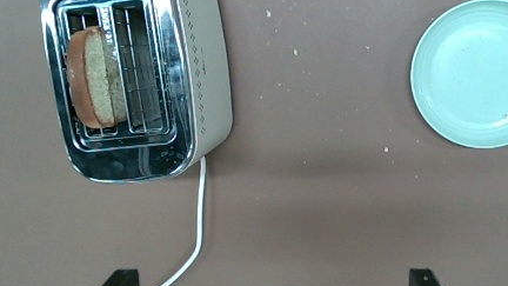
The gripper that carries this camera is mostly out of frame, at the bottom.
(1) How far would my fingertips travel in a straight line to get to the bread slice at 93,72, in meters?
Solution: Roughly 0.363 m
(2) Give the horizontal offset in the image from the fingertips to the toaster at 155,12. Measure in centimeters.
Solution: Left by 14.4 cm
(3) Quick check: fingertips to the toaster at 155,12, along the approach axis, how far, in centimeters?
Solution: Roughly 31.7 cm
